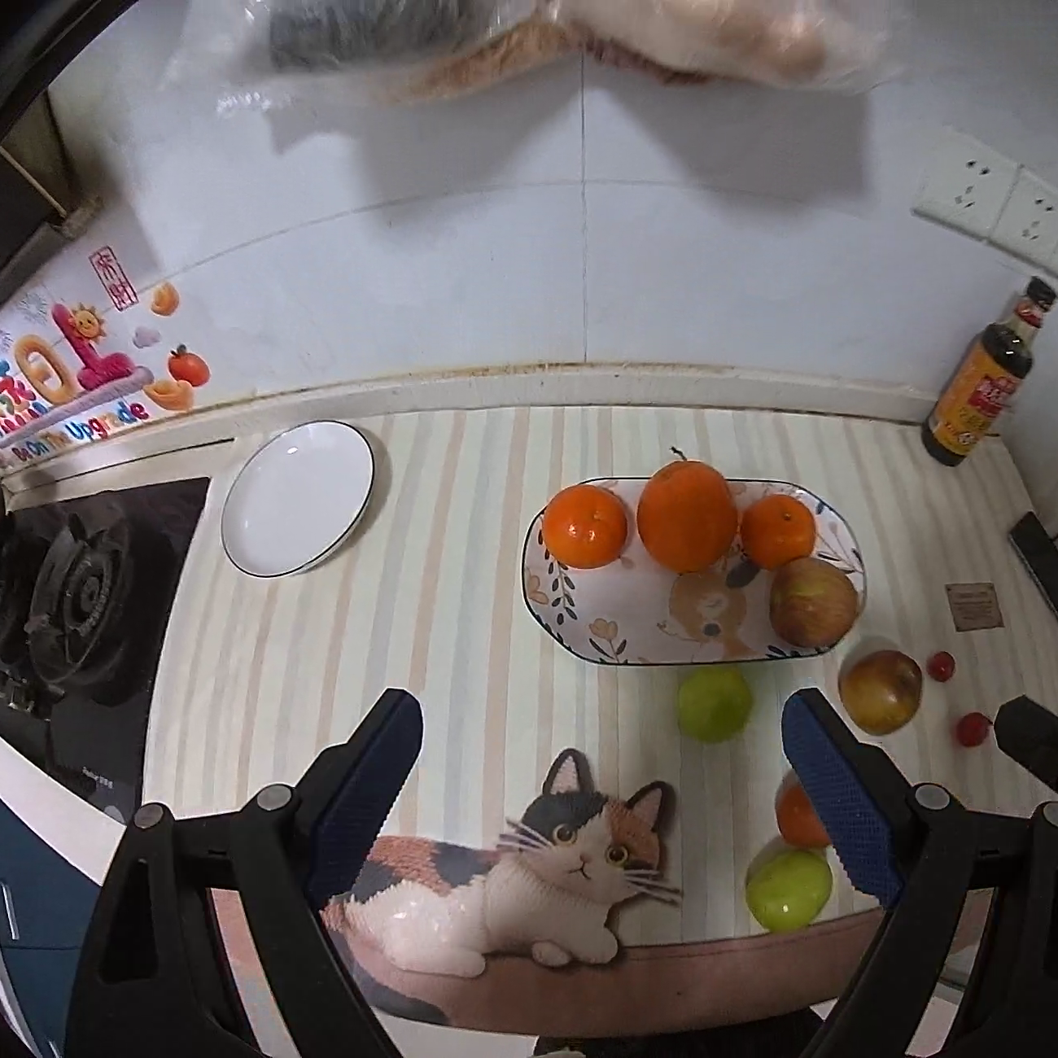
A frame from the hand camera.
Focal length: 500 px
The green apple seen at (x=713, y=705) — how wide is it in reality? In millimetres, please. Close to 52 millimetres.
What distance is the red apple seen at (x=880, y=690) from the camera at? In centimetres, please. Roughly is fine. I'd say 30 centimetres.
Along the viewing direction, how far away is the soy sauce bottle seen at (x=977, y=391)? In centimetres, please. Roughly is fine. 37 centimetres from the camera.
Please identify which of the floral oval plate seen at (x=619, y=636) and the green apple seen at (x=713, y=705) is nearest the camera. Looks like the green apple.
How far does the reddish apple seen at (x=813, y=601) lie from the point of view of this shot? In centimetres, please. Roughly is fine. Depth: 32 centimetres.
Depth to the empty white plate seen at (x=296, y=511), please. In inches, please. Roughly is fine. Looks like 17 inches.
